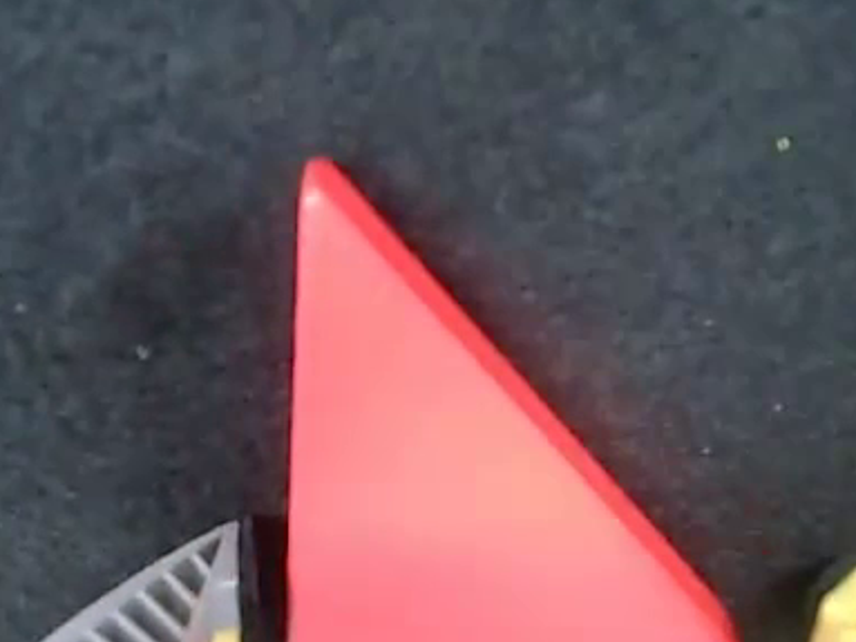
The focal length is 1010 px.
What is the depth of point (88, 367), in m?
0.105
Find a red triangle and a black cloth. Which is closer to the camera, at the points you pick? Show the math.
Red triangle: at (490, 607), depth ≈ 11.3 cm
Black cloth: at (707, 133), depth ≈ 8.5 cm
Depths: 8.5 < 11.3
Answer: black cloth
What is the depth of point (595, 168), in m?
0.088
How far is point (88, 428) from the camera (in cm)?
10.8
